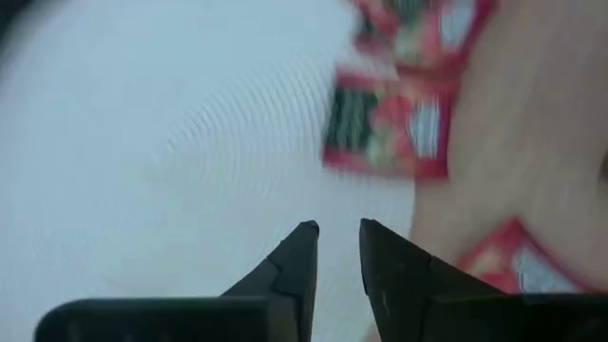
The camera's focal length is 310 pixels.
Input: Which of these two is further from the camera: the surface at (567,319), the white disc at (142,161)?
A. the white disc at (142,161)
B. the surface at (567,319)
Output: A
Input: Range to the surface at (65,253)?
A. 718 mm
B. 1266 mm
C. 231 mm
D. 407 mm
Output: C
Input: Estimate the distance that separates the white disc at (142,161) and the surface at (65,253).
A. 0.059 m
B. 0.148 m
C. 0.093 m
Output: C
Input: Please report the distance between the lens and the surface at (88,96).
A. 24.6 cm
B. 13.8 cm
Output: A
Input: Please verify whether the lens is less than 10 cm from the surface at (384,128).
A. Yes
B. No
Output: B
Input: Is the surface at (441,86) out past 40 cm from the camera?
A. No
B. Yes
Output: A
